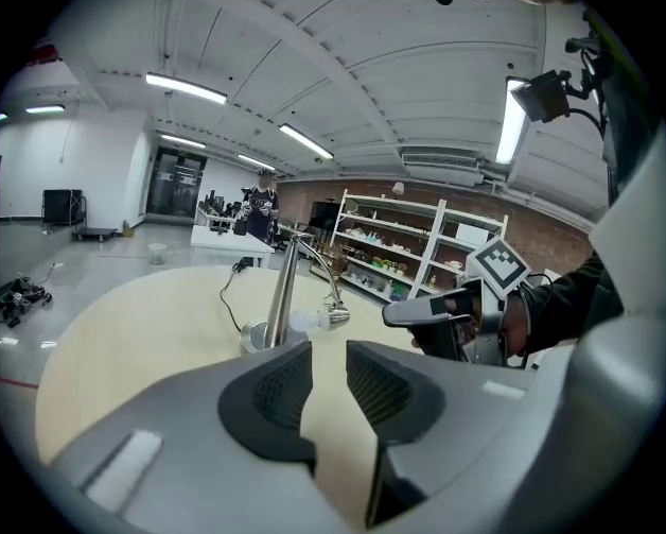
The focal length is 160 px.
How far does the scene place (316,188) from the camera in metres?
4.921

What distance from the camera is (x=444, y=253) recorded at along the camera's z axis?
2710 millimetres

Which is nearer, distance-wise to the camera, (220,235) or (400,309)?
(400,309)

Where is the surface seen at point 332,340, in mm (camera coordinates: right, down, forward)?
(-1, 201, 414)

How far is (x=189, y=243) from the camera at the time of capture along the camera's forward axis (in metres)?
3.144

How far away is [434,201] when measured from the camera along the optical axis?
9.224 ft

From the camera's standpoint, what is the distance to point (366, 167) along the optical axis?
376.4cm

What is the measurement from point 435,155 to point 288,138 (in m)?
3.195

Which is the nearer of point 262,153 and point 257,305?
point 257,305

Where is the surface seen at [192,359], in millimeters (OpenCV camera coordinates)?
(-258, 173, 211)

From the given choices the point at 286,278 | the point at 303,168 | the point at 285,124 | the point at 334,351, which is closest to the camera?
the point at 286,278

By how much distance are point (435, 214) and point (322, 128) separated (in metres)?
2.703

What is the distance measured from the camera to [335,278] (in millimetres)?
3328

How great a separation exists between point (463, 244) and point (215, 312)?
2.883 m

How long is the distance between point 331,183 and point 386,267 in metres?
3.145

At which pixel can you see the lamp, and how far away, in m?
(286,306), 0.291 m

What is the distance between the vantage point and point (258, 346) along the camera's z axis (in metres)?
0.276

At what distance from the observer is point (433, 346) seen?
0.178 meters
